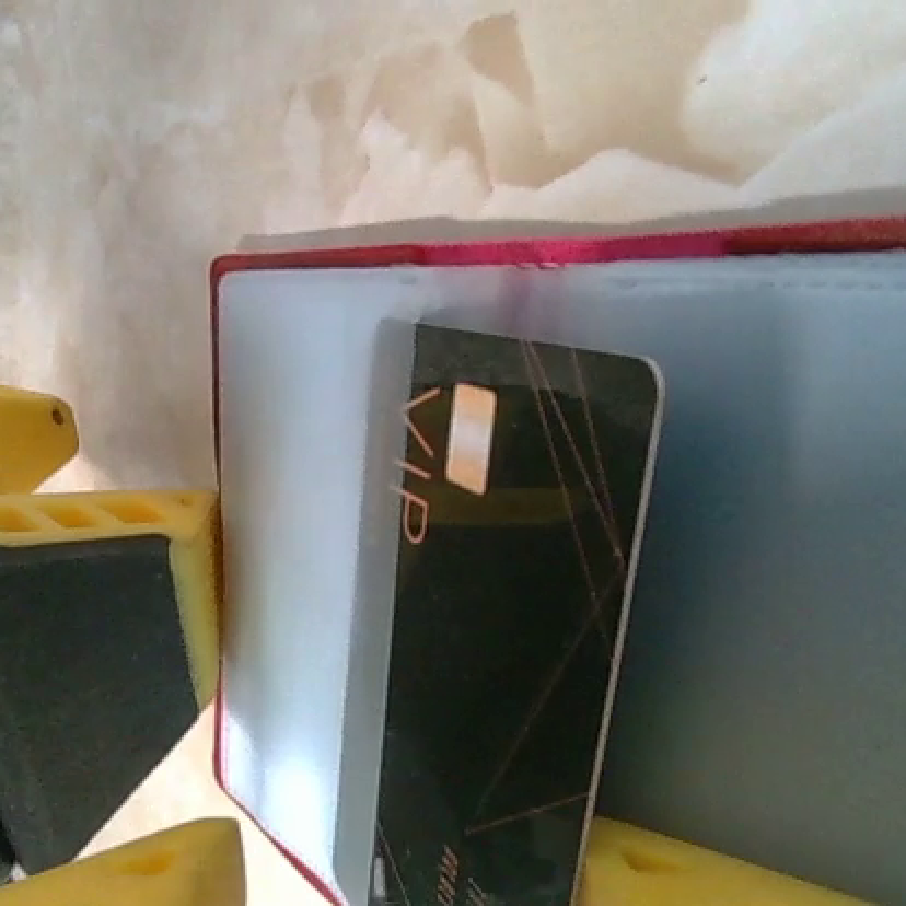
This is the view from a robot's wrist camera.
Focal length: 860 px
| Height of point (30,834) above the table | 1.9 in |
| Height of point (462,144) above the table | 0.0 in |
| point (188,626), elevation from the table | 0.8 in |
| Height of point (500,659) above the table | 0.8 in |
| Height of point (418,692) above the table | 0.8 in |
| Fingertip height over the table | 1.0 in |
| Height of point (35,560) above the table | 1.8 in |
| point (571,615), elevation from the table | 0.8 in |
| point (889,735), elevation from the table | 0.0 in |
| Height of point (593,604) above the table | 0.8 in |
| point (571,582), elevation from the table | 0.8 in |
